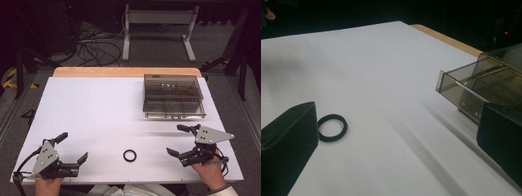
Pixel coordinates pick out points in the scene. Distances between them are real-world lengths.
Can you estimate how far pixel column 378, row 109 is from pixel column 505, row 101? Round it.
Around 18 cm
Find the depth of pixel column 491, row 84. Round it.
Around 24 cm
What is the depth value of pixel column 424, row 34? Round it.
Around 58 cm
Depth reading at pixel column 378, row 109? Round it.
Around 29 cm
Tell me how far into the scene pixel column 516, row 116 sits, measured from the camera. Round it.
Around 8 cm
Estimate, in the real 3D scene, the distance from pixel column 349, row 137 to pixel column 331, row 76. Round it.
Around 16 cm
What is the distance between the camera and pixel column 505, row 101? Round it.
Around 23 cm
Checking: how far is pixel column 349, row 137 from my camera right now? Round it.
Around 24 cm
